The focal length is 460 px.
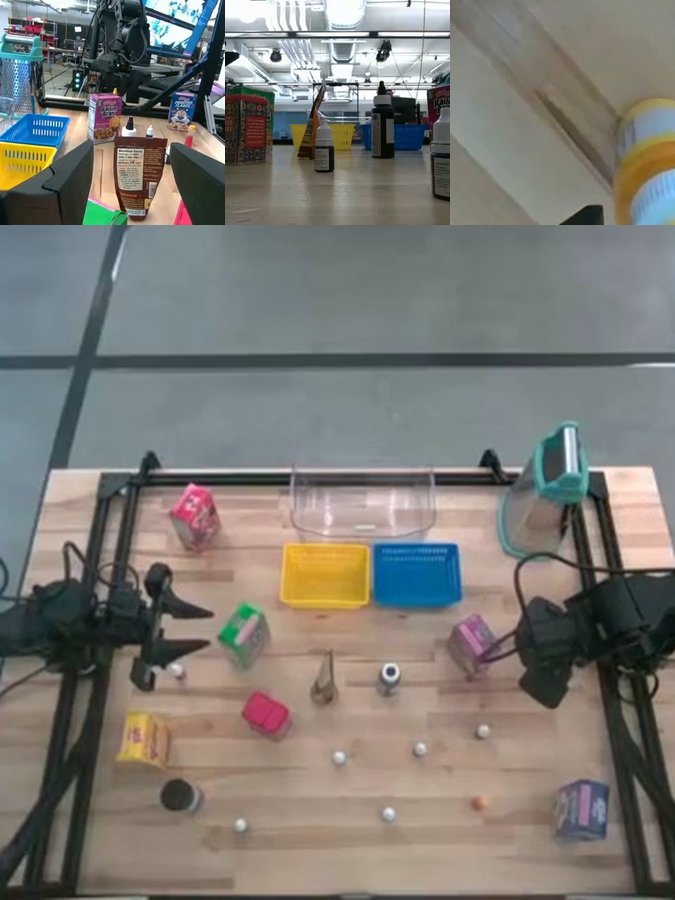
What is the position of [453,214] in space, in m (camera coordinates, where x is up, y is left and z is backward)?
(-0.045, 0.046, -0.208)

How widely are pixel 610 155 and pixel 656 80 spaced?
0.04 m

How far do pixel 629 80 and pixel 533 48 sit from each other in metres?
0.04

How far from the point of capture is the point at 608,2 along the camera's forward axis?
0.18m

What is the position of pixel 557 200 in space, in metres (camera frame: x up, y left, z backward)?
(-0.038, 0.002, -0.201)

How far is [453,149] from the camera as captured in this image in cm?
20.2

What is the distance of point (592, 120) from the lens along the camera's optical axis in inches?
7.57

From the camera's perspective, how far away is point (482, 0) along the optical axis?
0.619ft

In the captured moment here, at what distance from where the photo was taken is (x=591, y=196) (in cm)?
19.9

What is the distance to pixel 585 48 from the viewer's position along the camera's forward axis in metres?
0.19

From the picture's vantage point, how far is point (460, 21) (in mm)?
192

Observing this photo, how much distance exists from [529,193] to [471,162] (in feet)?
0.09

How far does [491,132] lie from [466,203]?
0.03 meters

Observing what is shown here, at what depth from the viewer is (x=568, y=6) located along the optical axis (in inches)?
7.28

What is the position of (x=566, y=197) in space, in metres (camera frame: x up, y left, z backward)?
(-0.037, -0.002, -0.200)

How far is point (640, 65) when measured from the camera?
185mm
